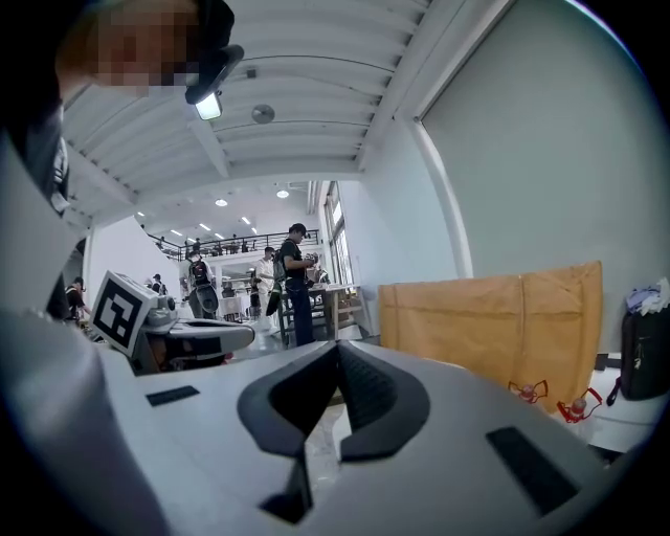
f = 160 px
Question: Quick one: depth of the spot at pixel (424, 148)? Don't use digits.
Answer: Four feet.

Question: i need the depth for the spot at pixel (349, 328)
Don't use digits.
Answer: Nine feet.

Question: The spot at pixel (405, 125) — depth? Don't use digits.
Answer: Four feet.

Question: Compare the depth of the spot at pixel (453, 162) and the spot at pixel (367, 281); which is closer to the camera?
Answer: The spot at pixel (453, 162).

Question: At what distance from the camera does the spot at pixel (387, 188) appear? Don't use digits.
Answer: Six feet.

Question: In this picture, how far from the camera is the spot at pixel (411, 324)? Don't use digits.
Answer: Five feet.

